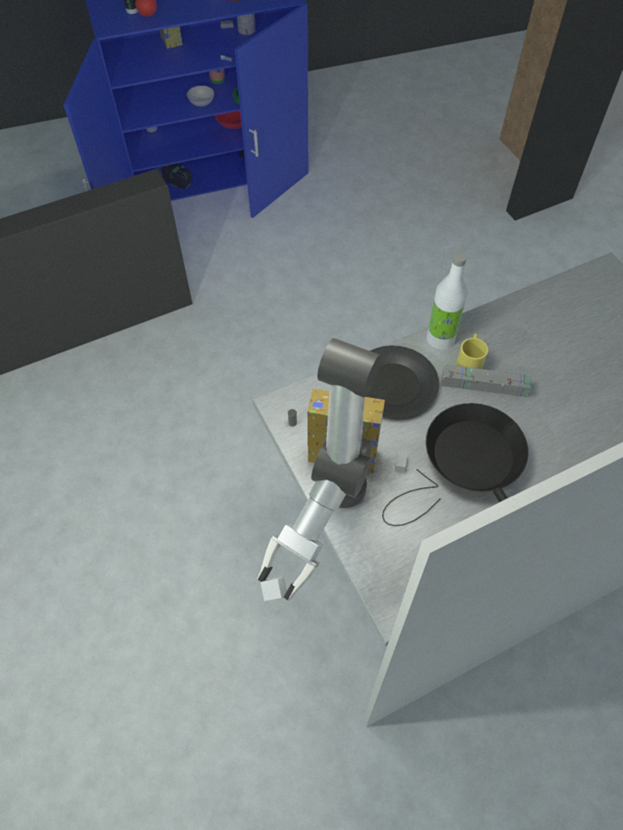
depth of pixel (x=616, y=129) (cm):
366
sensor-to-mug at (x=473, y=352) distance (cm):
187
pixel (x=327, y=408) depth (cm):
155
range to the box at (x=486, y=380) (cm):
180
range the block at (x=273, y=588) to the mug at (x=473, y=352) (cm):
87
the block at (x=273, y=588) depth (from camera) (cm):
134
pixel (x=499, y=492) range from camera (cm):
164
closest to lens, pixel (x=450, y=336) or pixel (x=429, y=288):
pixel (x=450, y=336)
